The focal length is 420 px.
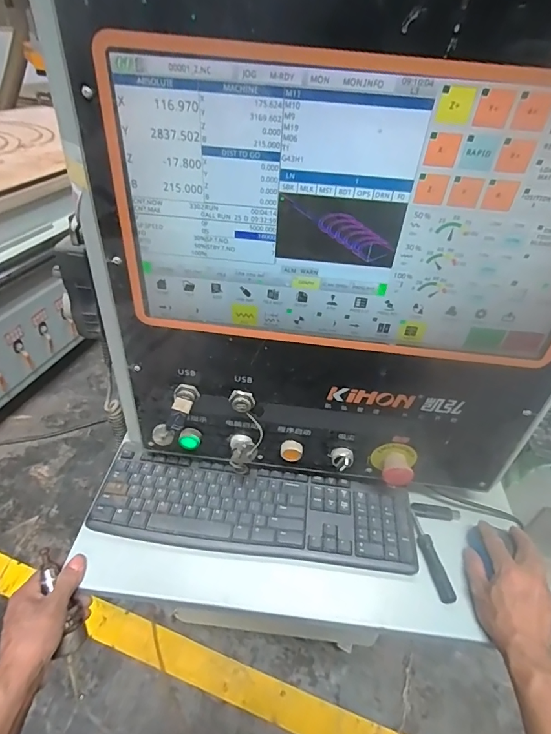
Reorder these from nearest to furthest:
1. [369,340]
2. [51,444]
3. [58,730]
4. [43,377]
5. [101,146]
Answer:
[101,146]
[369,340]
[58,730]
[51,444]
[43,377]

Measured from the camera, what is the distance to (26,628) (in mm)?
445

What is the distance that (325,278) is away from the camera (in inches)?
16.76

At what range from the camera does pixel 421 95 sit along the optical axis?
318 mm

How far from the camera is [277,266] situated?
1.376 feet

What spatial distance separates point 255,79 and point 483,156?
19.2 cm

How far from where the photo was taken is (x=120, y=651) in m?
1.314

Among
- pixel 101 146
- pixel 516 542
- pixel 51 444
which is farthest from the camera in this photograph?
pixel 51 444

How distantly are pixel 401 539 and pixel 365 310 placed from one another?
0.323 metres

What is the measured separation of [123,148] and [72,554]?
18.95 inches

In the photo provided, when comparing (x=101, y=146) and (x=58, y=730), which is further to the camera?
(x=58, y=730)

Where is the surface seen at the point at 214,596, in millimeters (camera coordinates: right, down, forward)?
(-78, 293, 532)

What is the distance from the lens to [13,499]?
1.728m

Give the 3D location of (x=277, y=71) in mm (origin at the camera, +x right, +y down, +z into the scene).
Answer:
(2, -223, 316)

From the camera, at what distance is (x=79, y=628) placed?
0.505m

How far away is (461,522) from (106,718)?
4.050 ft

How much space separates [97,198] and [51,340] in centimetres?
195.4

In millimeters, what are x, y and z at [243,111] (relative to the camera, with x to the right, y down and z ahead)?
(-26, -205, 335)

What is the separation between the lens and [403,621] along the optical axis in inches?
20.32

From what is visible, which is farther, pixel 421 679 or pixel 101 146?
pixel 421 679

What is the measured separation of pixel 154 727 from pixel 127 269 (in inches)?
52.99

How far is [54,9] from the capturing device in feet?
0.974

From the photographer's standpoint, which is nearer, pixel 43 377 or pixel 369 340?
pixel 369 340
